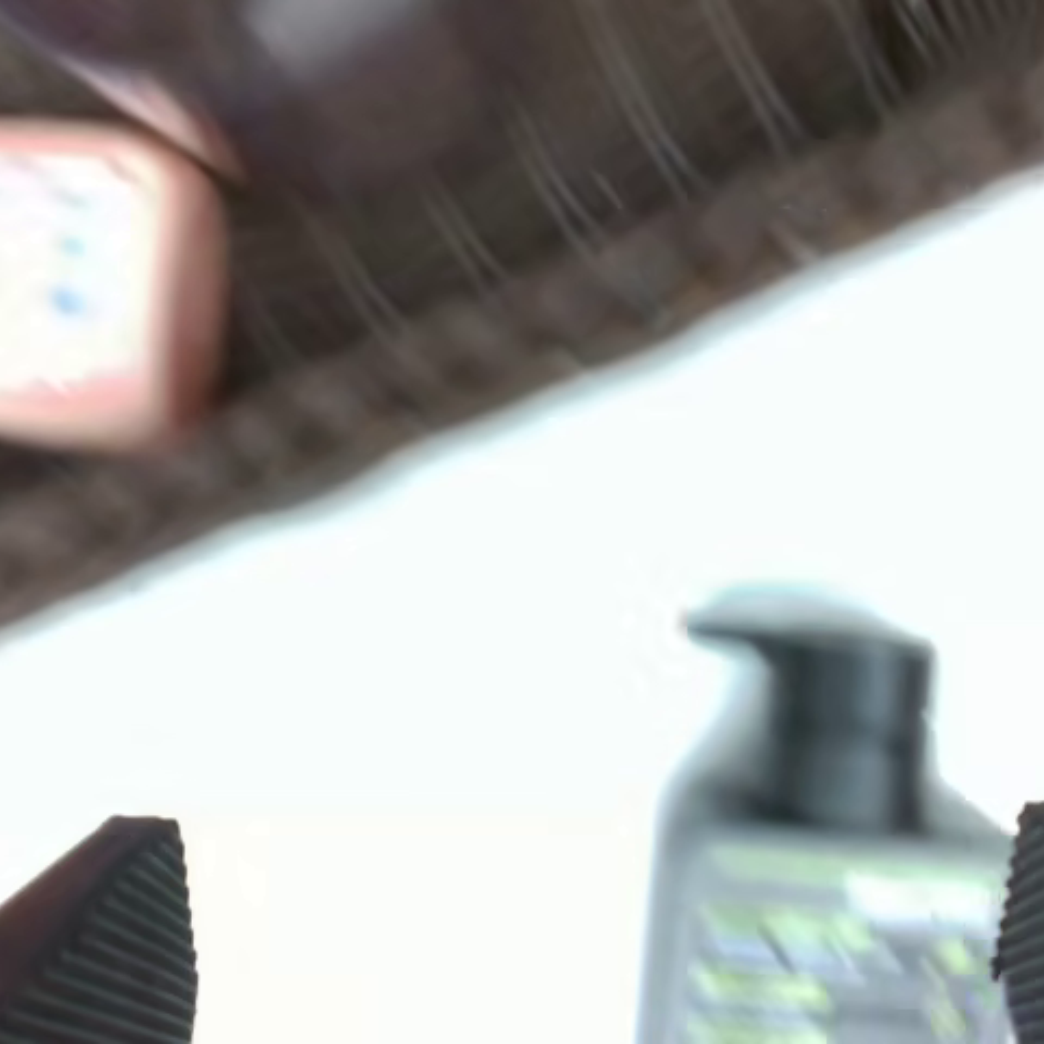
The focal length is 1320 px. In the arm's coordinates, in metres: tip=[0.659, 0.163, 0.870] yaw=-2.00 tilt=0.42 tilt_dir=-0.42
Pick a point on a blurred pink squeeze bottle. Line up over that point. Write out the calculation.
Blurred pink squeeze bottle: pixel (16, 283)
Going straight down, the gripper lands at: (577, 710)
Offset right in the picture ~ -0.087 m
Offset up in the picture ~ 0.070 m
Picture right, in the arm's axes = (cos(yaw), sin(yaw)) = (cos(-2.00), sin(-2.00)) = (-0.416, -0.909)
Picture up, in the arm's axes = (-sin(yaw), cos(yaw)) = (0.909, -0.416)
Move = offset right * picture right + offset up * picture up = -0.087 * (-0.416, -0.909) + 0.070 * (0.909, -0.416) = (0.100, 0.050) m
New position = tip + move = (0.659, 0.163) + (0.100, 0.050) = (0.759, 0.213) m
Distance to move = sqrt(0.100**2 + 0.050**2) = 0.112 m
Lined up before the move (within 0.02 m)? 0.112 >= 0.02, so no
